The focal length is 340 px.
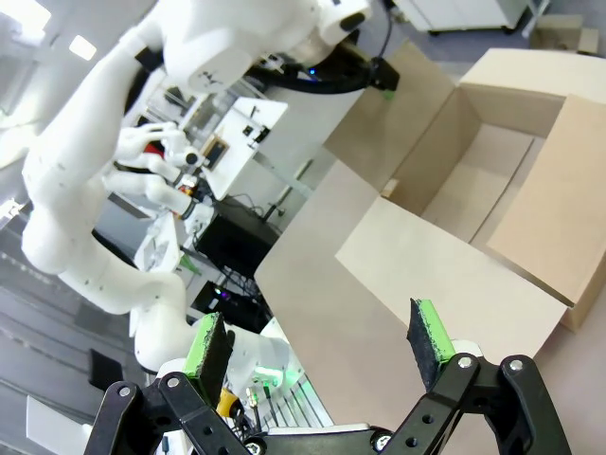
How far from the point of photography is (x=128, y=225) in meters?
4.534

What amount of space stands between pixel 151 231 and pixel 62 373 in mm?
2076

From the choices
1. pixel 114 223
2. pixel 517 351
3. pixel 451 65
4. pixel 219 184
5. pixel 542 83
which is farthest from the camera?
pixel 114 223

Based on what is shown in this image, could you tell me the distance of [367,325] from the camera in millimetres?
569

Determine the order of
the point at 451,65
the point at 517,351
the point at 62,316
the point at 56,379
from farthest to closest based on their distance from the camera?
the point at 62,316 → the point at 56,379 → the point at 451,65 → the point at 517,351

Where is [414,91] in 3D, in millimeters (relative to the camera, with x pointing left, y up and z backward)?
(-179, 232, -507)

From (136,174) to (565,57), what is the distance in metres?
1.975

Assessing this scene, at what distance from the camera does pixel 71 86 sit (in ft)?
11.732

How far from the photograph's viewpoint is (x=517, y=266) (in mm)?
322

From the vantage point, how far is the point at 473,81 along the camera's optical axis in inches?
19.39

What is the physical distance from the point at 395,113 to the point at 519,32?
209.9cm

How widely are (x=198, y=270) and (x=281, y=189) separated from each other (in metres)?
1.086

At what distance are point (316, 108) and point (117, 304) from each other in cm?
307.2

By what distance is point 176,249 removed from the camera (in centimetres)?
179.5

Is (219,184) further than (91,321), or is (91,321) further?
(91,321)

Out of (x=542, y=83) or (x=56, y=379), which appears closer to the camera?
(x=542, y=83)

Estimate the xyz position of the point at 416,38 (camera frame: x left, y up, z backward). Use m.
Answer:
(-1.009, 1.761, -2.635)

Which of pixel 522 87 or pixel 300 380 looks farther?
pixel 300 380

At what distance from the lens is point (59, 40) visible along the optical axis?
2.514 metres

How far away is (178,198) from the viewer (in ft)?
5.811

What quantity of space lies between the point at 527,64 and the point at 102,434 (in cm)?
63.0

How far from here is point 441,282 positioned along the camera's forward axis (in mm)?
384

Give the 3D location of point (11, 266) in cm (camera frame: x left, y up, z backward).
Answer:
(387.7, -42.2, -339.0)
